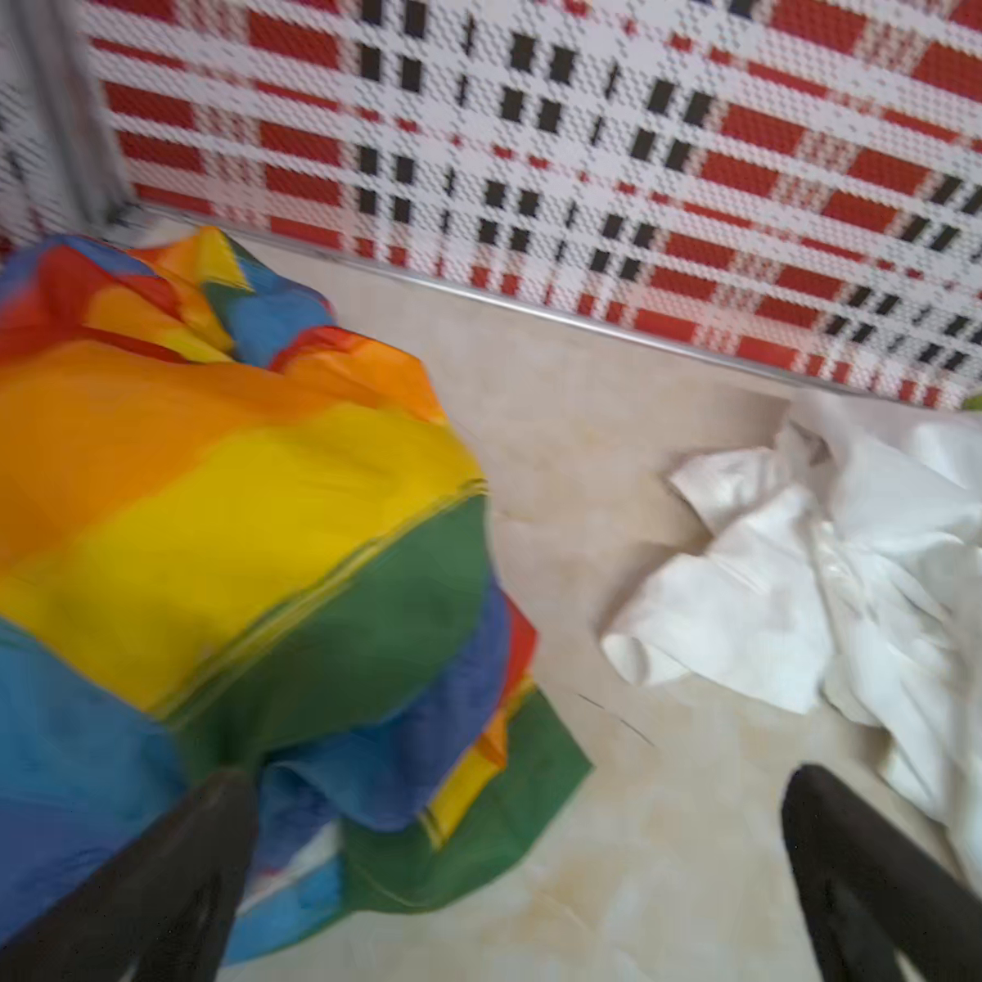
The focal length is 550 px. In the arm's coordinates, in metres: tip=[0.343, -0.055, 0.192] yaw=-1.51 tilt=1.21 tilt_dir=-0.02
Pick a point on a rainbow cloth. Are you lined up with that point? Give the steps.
Rainbow cloth: at (133, 564)
Spot straight below the gripper: (418, 934)
Gap right in the image ≈ -0.104 m
Gap up in the image ≈ 0.072 m
Image right, in the arm's axes = (cos(yaw), sin(yaw)) = (cos(-1.51), sin(-1.51)) = (0.061, -0.998)
Image up, in the arm's axes = (-sin(yaw), cos(yaw)) = (0.998, 0.061)
Move = gap right · image right + gap up · image up = -0.104 · (0.061, -0.998) + 0.072 · (0.998, 0.061) = (0.066, 0.108) m
Target = tip + move = (0.343, -0.055) + (0.066, 0.108) = (0.409, 0.053) m
Length of the move = √(0.066² + 0.108²) = 0.127 m
Lined up (within 0.02 m)? 0.127 ≥ 0.02, so no
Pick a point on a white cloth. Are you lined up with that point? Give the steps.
White cloth: at (919, 570)
Spot straight below the gripper: (418, 934)
Gap right in the image ≈ 0.271 m
Gap up in the image ≈ 0.155 m
Image right, in the arm's axes = (cos(yaw), sin(yaw)) = (cos(-1.51), sin(-1.51)) = (0.061, -0.998)
Image up, in the arm's axes = (-sin(yaw), cos(yaw)) = (0.998, 0.061)
Move = gap right · image right + gap up · image up = 0.271 · (0.061, -0.998) + 0.155 · (0.998, 0.061) = (0.171, -0.261) m
Target = tip + move = (0.343, -0.055) + (0.171, -0.261) = (0.514, -0.316) m
Length of the move = √(0.171² + (-0.261)²) = 0.312 m
Lined up (within 0.02 m)? 0.312 ≥ 0.02, so no
